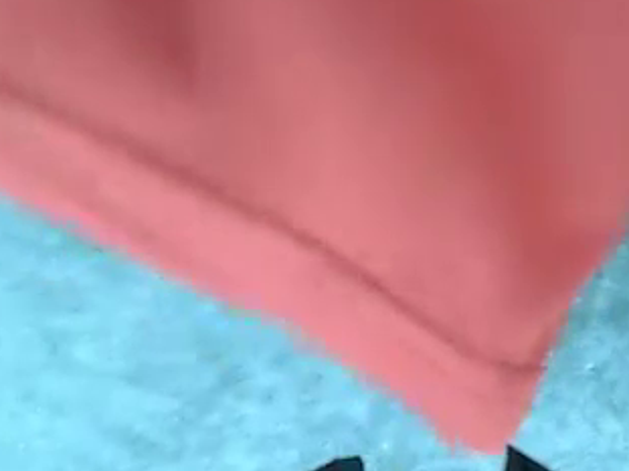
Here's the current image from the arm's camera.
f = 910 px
Is the spot at (53, 96) nearer to the point the photo was taken from than the spot at (132, 308)?
1: Yes 2: No
1
closer to camera: the spot at (460, 451) or the spot at (350, 116)?
1: the spot at (460, 451) 2: the spot at (350, 116)
2
Distance from the spot at (350, 116) to the spot at (53, 96)?
1: 28 mm 2: 49 mm
2
